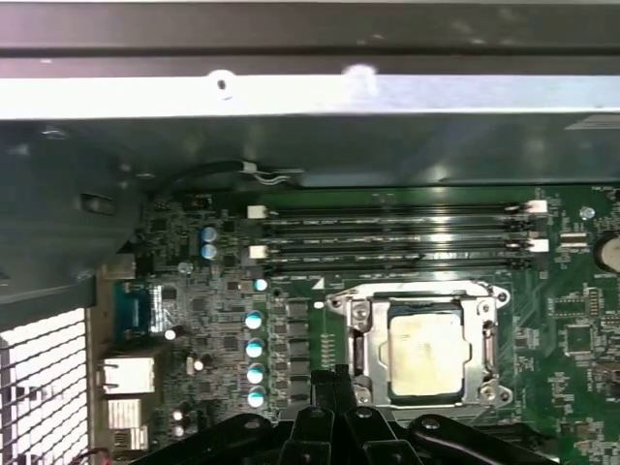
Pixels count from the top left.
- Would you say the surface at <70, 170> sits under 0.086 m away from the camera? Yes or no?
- No
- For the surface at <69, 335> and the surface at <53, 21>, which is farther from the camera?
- The surface at <69, 335>
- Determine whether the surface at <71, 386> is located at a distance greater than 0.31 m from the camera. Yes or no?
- No
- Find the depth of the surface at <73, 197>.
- 0.116 m
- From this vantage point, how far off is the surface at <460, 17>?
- 0.063 m
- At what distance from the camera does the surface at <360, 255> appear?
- 0.212 m
